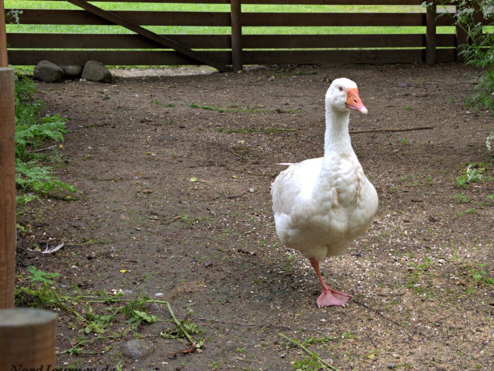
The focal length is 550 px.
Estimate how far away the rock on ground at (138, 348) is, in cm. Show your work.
Endpoints: (121, 349), (151, 349)
True size: about 18.4 cm
Size in pixels = 151 - 121 = 30 px
Depth = focal length * true size / size in pixels = 550 * 18.4 / 30 = 337.3 cm
